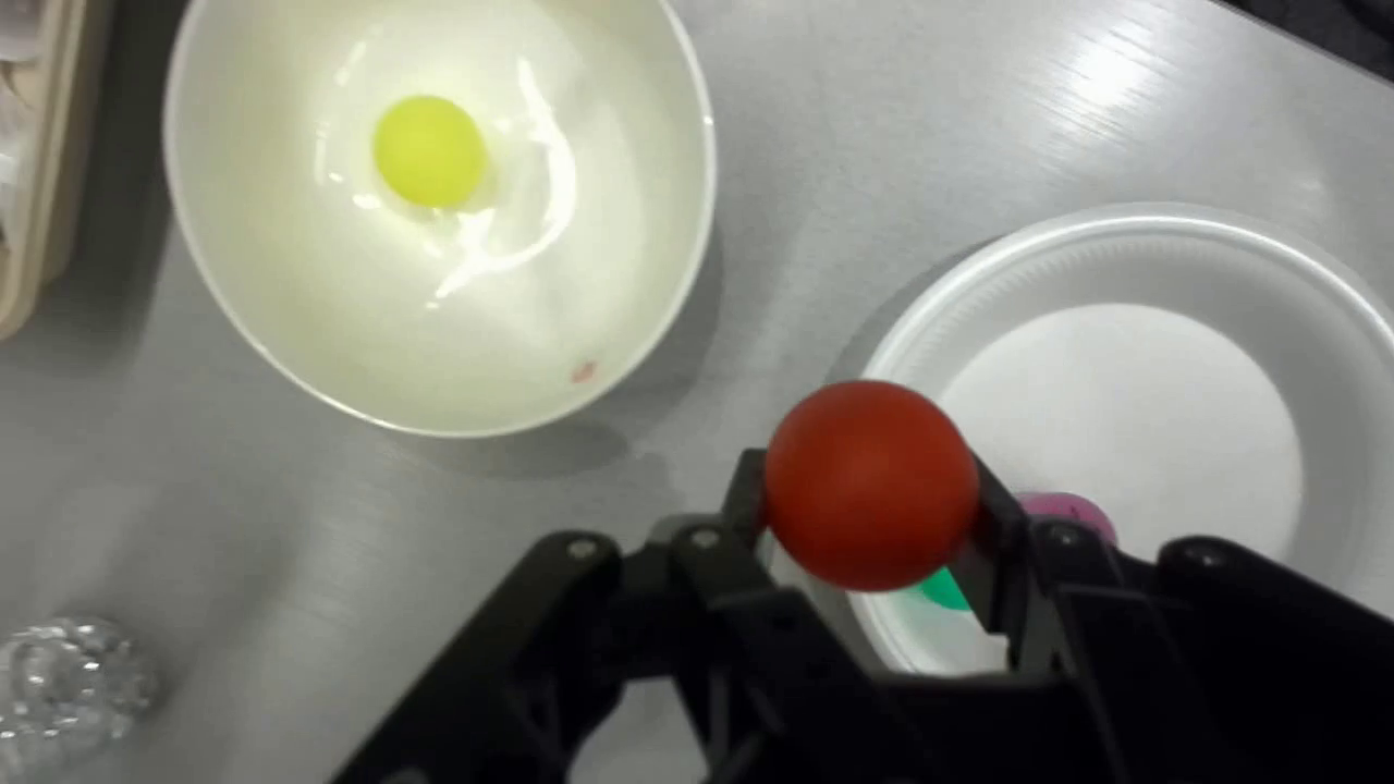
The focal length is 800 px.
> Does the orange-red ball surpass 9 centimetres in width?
no
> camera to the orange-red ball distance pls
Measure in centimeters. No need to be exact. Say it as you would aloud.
fourteen centimetres
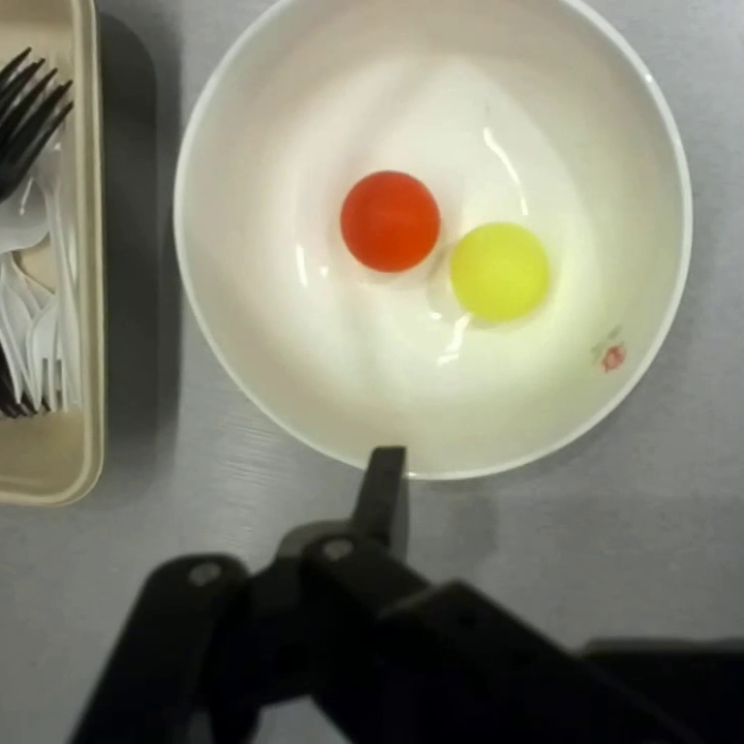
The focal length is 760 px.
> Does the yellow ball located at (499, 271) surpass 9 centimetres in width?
no
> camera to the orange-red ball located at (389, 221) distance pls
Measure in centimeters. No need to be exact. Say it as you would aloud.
twenty-nine centimetres
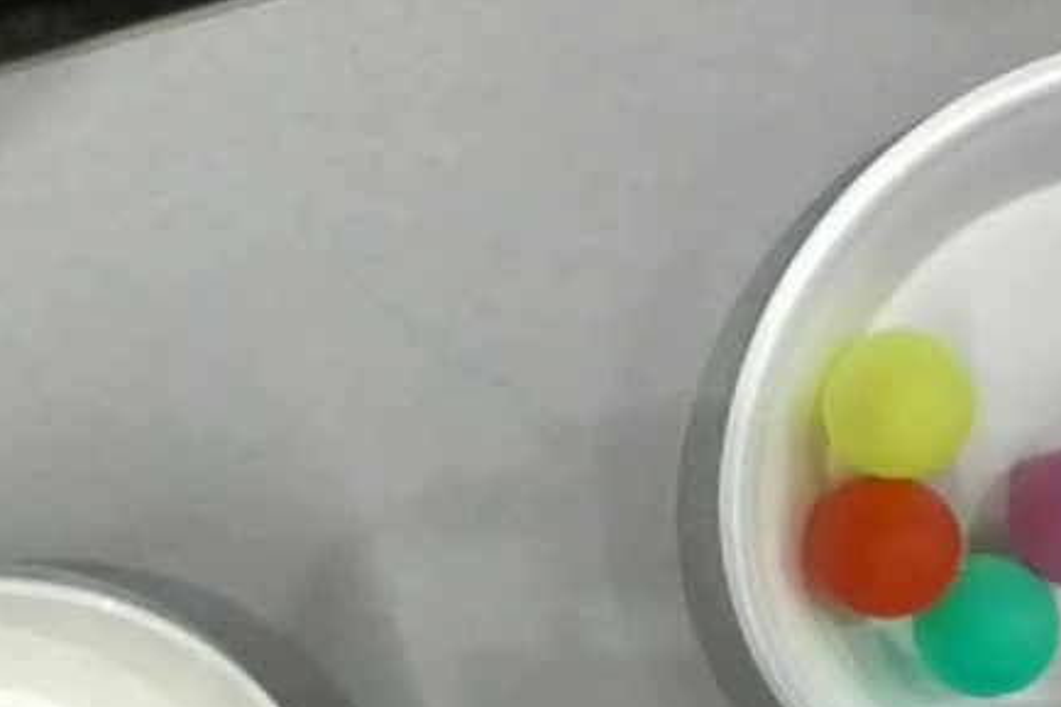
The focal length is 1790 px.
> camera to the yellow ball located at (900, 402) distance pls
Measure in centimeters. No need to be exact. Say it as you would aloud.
forty-six centimetres
